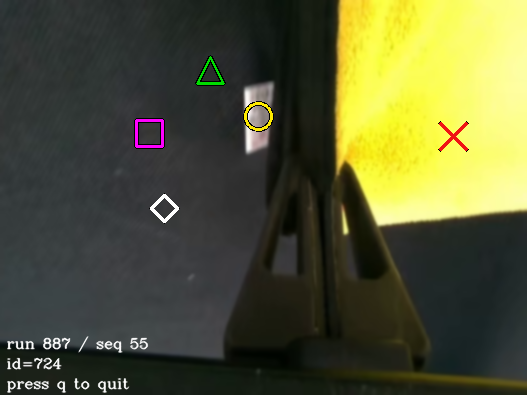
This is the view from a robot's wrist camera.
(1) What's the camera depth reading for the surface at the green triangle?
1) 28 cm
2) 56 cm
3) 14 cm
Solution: 3
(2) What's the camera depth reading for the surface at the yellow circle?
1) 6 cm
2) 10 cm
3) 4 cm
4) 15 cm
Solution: 4
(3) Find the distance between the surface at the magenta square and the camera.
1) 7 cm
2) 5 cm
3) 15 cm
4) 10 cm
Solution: 3
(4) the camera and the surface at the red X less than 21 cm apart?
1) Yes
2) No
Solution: 1
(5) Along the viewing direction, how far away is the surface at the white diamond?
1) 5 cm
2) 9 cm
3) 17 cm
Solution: 3
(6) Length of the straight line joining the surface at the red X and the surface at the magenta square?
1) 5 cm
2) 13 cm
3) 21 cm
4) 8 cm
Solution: 2
